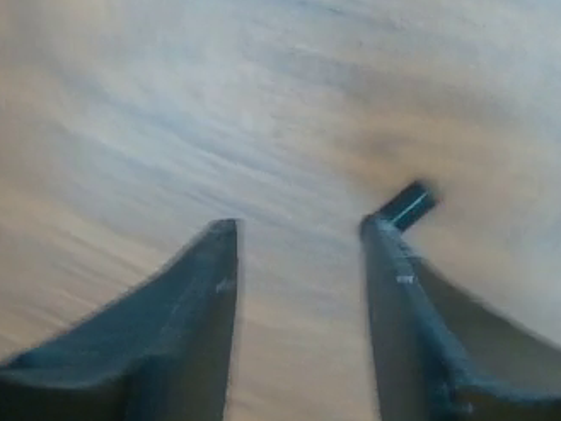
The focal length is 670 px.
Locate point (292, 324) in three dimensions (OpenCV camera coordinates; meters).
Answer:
(0.005, 0.046, 0.279)

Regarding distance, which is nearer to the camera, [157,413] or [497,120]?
[157,413]

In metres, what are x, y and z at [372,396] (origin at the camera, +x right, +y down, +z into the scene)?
(0.037, 0.075, 0.277)

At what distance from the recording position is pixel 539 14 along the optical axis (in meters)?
0.227

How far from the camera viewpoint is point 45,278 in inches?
11.95

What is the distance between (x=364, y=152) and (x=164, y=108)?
8.2cm

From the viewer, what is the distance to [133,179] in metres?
0.281

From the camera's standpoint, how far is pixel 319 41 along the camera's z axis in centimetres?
24.8

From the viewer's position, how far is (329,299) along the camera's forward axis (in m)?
0.272

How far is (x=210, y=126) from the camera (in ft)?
0.876

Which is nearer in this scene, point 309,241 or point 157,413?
point 157,413

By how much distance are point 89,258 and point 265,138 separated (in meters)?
0.096

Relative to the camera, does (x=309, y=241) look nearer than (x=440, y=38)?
No

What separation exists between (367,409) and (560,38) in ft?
0.535

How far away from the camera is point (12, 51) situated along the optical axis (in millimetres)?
282

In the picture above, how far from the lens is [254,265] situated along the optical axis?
0.276 meters

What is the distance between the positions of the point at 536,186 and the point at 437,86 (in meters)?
0.051

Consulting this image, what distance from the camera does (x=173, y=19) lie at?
0.855ft

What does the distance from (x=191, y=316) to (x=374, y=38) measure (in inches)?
6.91

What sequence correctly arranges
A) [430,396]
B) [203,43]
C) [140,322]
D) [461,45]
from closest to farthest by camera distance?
[430,396] → [140,322] → [461,45] → [203,43]

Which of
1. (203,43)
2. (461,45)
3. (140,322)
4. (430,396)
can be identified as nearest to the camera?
(430,396)

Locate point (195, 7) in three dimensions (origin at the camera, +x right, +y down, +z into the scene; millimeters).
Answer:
(-33, -79, 257)

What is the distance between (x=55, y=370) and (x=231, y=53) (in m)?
0.202
